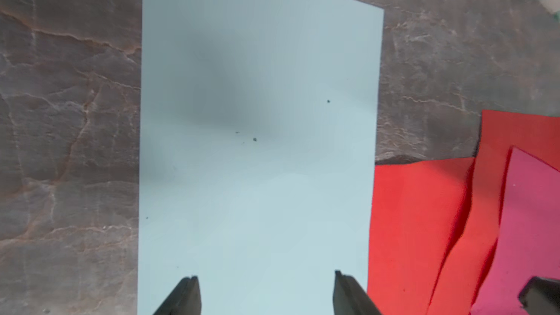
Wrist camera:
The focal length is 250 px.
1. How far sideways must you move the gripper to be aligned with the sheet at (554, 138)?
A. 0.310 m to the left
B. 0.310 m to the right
B.
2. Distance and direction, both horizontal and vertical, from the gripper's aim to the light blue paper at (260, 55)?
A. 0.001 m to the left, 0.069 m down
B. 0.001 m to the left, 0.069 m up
B.
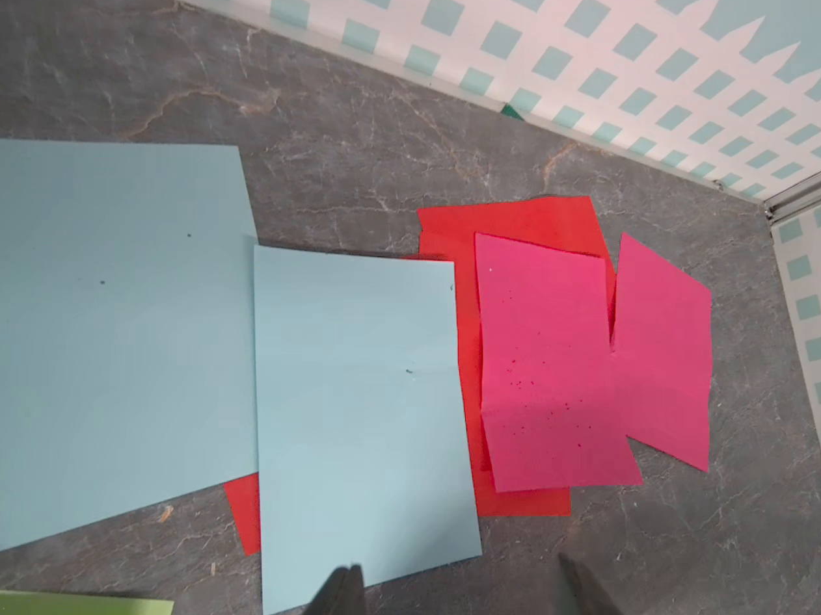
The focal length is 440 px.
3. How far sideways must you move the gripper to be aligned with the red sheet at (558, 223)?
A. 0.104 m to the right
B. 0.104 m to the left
A.
